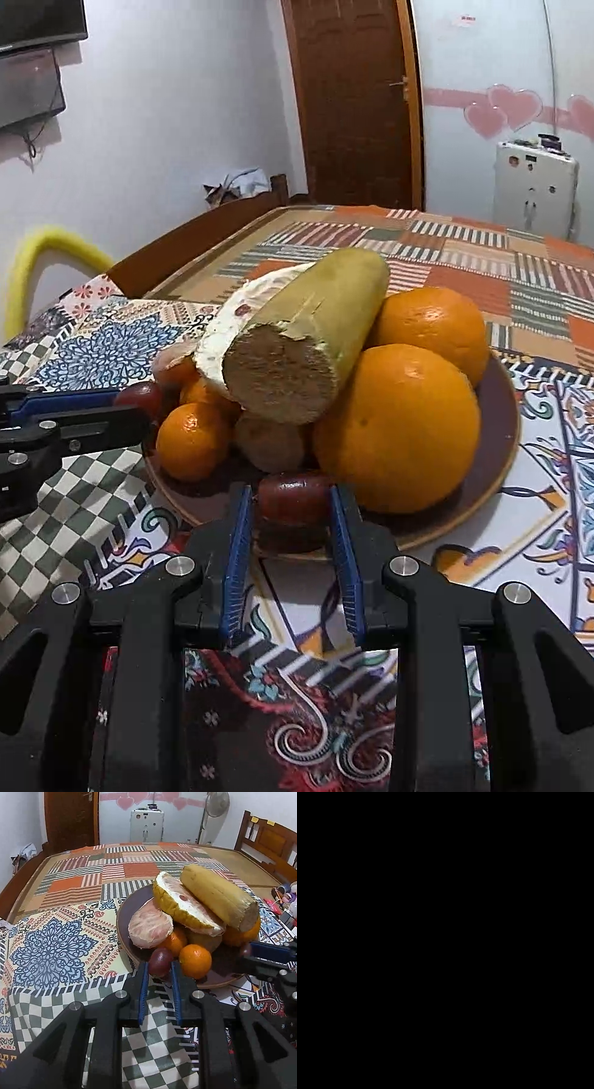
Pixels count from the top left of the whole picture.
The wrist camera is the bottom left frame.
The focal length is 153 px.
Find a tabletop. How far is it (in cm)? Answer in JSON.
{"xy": [66, 924], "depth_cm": 20.2}
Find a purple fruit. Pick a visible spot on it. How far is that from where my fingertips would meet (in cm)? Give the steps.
Where the fingertips would meet: pixel (160, 966), depth ≈ 13.1 cm
Purple fruit: pixel (160, 961), depth ≈ 11.9 cm
Ahead = object depth - fingertip depth = 11.9 - 13.1 = -1.2 cm
Right of the fingertips ≈ 0.0 cm
Down from the fingertips ≈ -0.7 cm
Straight-line distance = √(ahead² + right² + down²) = √((-1.2)² + 0.0² + (-0.7)²) = 1.4 cm
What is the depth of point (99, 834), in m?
1.573
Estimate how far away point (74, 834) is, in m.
1.838
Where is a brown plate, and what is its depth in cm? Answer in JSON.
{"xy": [132, 950], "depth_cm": 15.4}
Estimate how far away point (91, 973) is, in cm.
15.4
